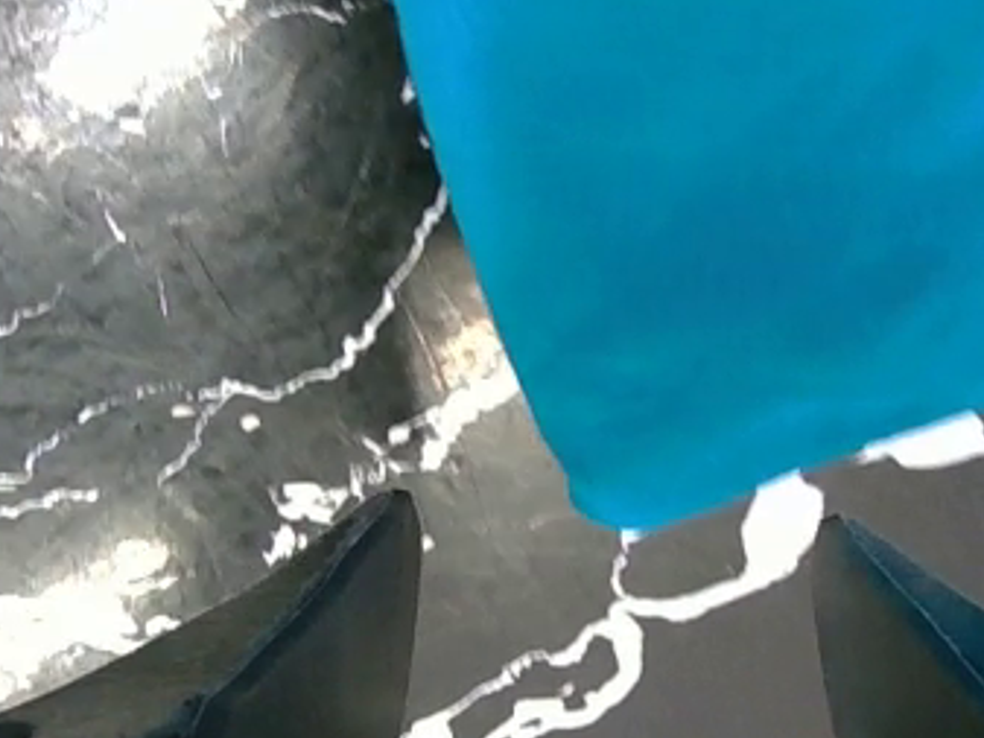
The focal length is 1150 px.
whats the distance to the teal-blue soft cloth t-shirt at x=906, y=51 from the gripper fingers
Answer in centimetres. 7 centimeters
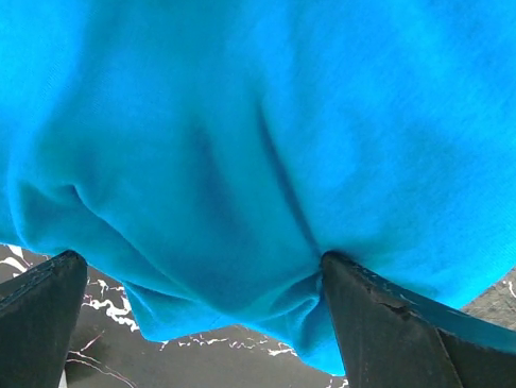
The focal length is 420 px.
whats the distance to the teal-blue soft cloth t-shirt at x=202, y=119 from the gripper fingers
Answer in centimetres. 6 centimeters
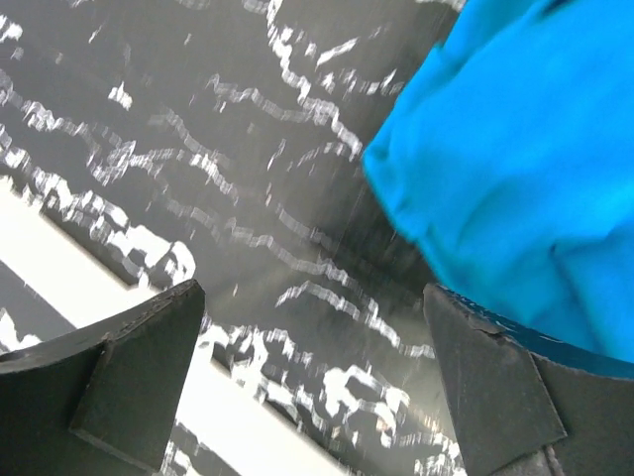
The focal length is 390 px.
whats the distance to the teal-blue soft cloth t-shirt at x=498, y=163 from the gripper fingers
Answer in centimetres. 8 centimeters
